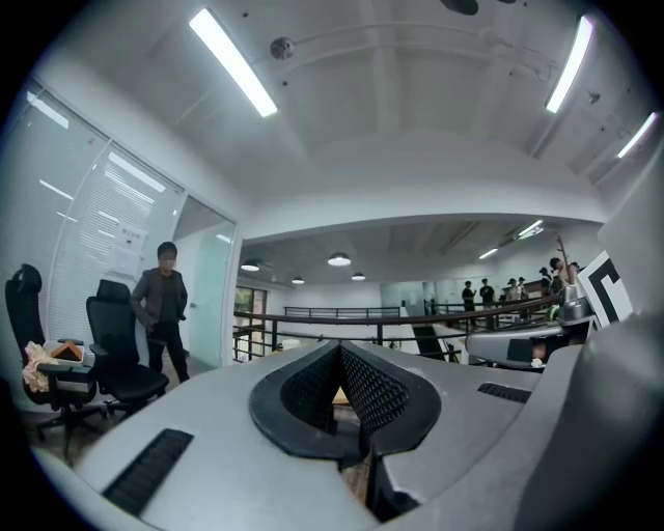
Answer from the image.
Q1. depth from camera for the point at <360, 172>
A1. 2.03m

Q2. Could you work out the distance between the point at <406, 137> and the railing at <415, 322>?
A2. 2.66m

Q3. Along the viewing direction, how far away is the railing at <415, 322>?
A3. 1.48m

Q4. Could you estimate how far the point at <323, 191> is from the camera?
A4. 2.12m

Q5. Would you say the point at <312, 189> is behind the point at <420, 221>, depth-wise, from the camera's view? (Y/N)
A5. Y

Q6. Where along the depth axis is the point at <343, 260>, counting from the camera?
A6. 3.50m

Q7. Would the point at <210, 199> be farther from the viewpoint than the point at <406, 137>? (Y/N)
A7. N

